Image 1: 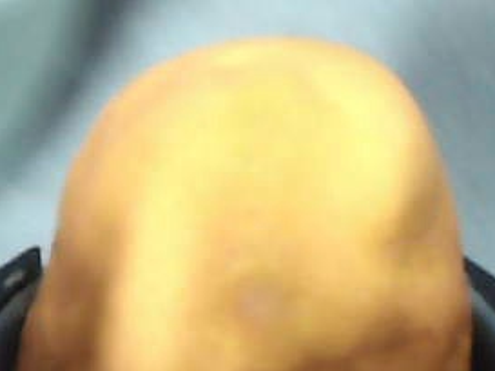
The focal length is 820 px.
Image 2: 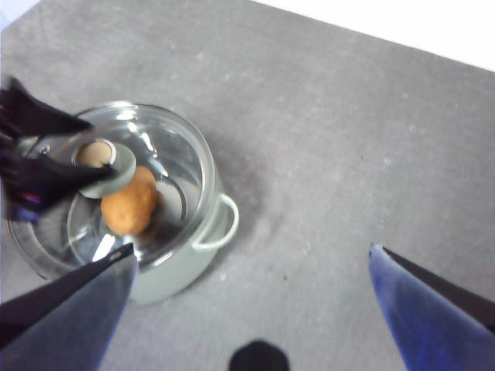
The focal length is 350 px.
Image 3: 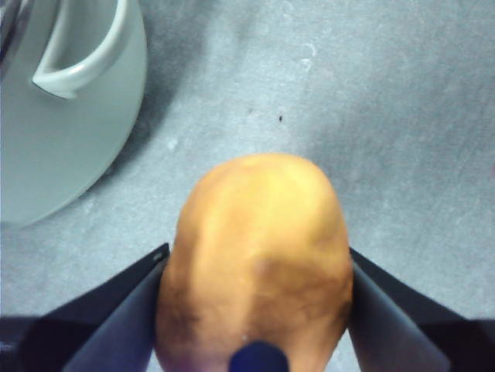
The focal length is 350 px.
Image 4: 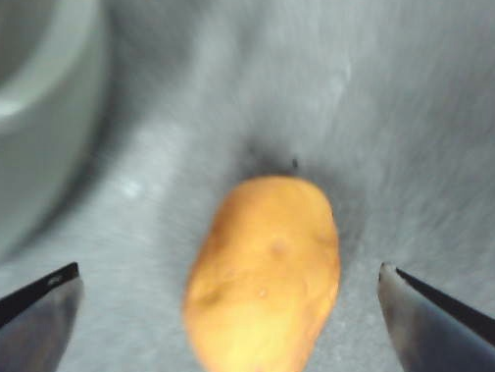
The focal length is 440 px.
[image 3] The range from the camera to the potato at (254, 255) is 0.084 m.
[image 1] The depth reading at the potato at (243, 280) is 0.086 m.
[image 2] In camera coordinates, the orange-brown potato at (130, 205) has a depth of 0.435 m.
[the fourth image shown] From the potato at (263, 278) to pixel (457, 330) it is 0.088 m.
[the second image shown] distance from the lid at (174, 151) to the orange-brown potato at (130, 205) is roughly 0.098 m
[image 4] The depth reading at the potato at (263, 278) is 0.175 m.
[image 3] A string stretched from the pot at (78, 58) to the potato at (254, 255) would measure 0.145 m.
